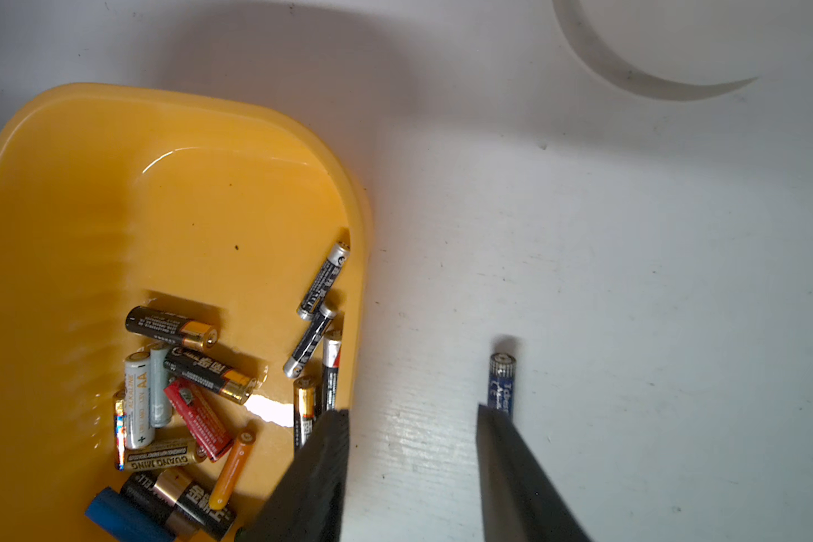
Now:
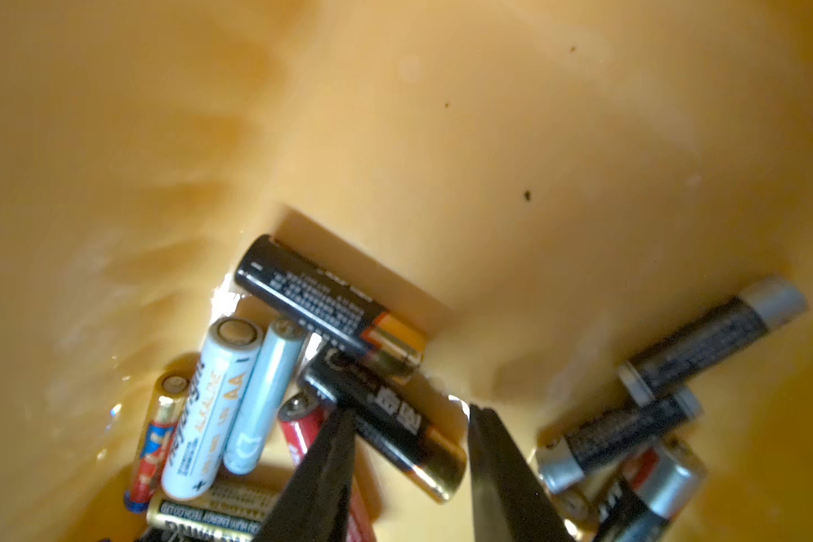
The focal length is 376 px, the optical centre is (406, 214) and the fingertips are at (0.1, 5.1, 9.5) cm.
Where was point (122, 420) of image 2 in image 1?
[102, 419]
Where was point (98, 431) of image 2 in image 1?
[92, 427]
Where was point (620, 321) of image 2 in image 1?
[292, 290]
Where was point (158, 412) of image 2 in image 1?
[117, 409]
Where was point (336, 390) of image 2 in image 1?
[177, 364]
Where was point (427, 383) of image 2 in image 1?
[223, 348]
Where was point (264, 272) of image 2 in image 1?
[135, 320]
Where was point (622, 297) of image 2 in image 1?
[288, 280]
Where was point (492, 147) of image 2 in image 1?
[217, 233]
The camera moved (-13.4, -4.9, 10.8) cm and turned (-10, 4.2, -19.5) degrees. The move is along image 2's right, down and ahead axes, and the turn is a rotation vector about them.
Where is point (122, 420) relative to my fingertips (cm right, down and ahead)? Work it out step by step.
In image 1: (102, 419)
Lens distortion: small
Corrected for the turn = (102, 419) rotated by (10, -4.2, 19.5) degrees = (30, 237)
Disparity in y = 237 - 420 = -183 px
Pixels from centre = 237 - 214 = 23 px
Depth = (focal length * move down - pixels from centre * move ahead) / disparity = (376 * (-4.9) - 23 * 10.8) / (-183) = (-1842.4 - 248.4) / (-183) = -2090.8 / (-183) = 11.4 cm
Right of the camera ≈ -8.7 cm
Down from the camera ≈ 5.8 cm
From the fingertips = (right, down, depth) - fingertips = (-8.7, 5.8, 11.4) - (0.1, 5.1, 9.5) = (-8.8, 0.7, 1.9) cm
Would closing now pinch that exact spot? no
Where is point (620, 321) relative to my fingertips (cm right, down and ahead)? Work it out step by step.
In image 1: (292, 290)
Lens distortion: small
Corrected for the turn = (292, 290) rotated by (10, -4.2, 19.5) degrees = (255, 178)
Disparity in x = 255 - 620 = -365 px
Pixels from centre = 255 - 406 = -151 px
Depth = (focal length * move right - pixels from centre * move ahead) / disparity = (376 * (-13.4) - (-151) * 10.8) / (-365) = (-5038.4 - (-1630.8)) / (-365) = -3407.6 / (-365) = 9.3 cm
Right of the camera ≈ 5.3 cm
Down from the camera ≈ 2.5 cm
From the fingertips = (right, down, depth) - fingertips = (5.3, 2.5, 9.3) - (0.1, 5.1, 9.5) = (5.2, -2.6, -0.2) cm
Would closing now pinch that exact spot? no
